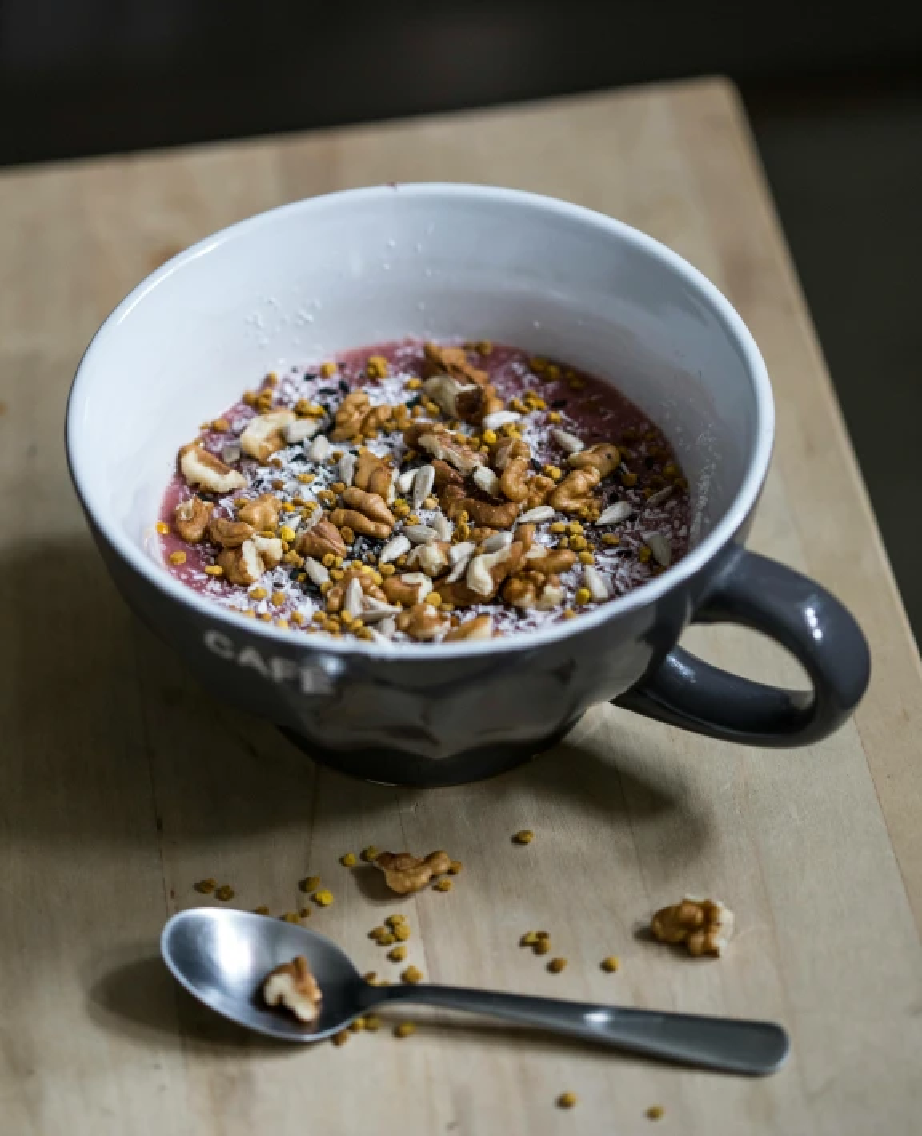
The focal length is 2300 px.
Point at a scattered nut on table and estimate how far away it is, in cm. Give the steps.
Pixel: (695, 925)
Edges: (652, 922), (732, 928)
Apparent size = sqrt((732 - 652)**2 + (928 - 922)**2) = 80 px
Physical size ~ 1.5 cm
Depth = focal length * physical size / apparent size = 2300 * 1.5 / 80 = 43.1 cm
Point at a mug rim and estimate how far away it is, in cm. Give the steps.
Pixel: (440, 648)
Edges: (66, 447), (772, 418)
Apparent size = sqrt((772 - 66)**2 + (447 - 418)**2) = 707 px
Physical size ~ 13.0 cm
Depth = focal length * physical size / apparent size = 2300 * 13.0 / 707 = 42.3 cm
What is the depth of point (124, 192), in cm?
60.1
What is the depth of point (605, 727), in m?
0.472
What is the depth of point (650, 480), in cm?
48.1
